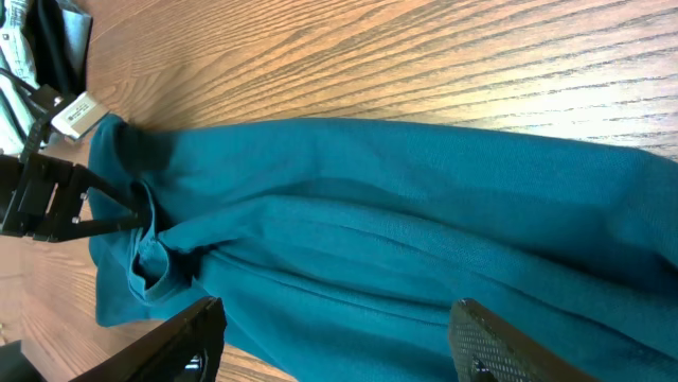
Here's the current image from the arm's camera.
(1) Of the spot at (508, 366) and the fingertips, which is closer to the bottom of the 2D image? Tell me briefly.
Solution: The spot at (508, 366) is closer to the bottom edge than the fingertips.
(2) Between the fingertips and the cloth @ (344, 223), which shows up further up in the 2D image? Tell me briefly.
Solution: In the 2D image, the cloth @ (344, 223) appears further up.
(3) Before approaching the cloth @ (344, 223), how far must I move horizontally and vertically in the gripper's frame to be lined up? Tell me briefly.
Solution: Move 0.005m to the right and 0.049m down.
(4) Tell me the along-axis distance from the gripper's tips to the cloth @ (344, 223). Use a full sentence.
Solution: The approach-axis offset between the TCP and the cloth @ (344, 223) is 0.136m.
